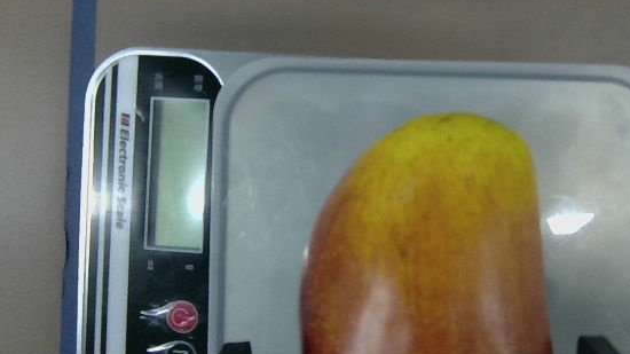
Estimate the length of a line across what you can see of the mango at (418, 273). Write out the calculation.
Real span ≈ 6.0 cm
Edge pixels: (305, 273), (543, 273)
Span in the image = 543 − 305 = 238 px
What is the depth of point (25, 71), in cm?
21.1
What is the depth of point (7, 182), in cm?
21.3
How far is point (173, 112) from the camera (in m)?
0.186
